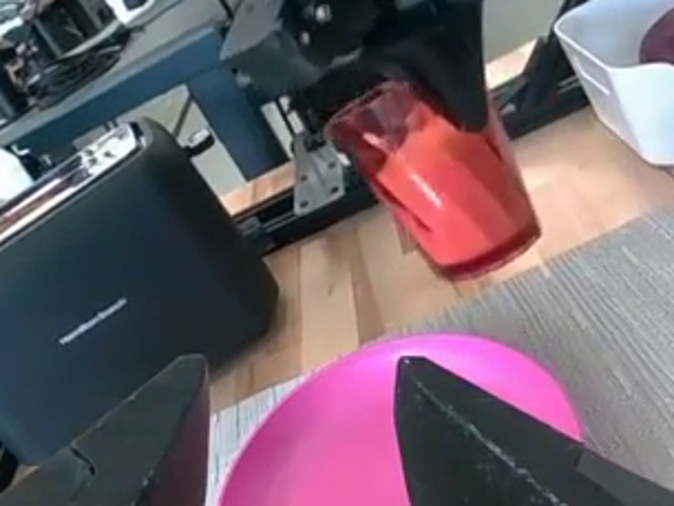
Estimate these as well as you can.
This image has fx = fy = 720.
Question: What depth would a depth sensor at the camera report for the point at 153,396?
A: 14.4 cm B: 8.7 cm C: 23.7 cm D: 39.0 cm
Answer: B: 8.7 cm

Question: Where along the depth axis is the point at 401,93, counting from the camera?
A: 22.2 cm B: 38.6 cm
Answer: B: 38.6 cm

Question: Is the point at 436,217 at a shallower depth than the point at 511,487?
A: No B: Yes
Answer: A: No

Question: Tell me the distance between the camera and the point at 34,241.
A: 46.4 cm B: 65.0 cm C: 91.1 cm
Answer: A: 46.4 cm

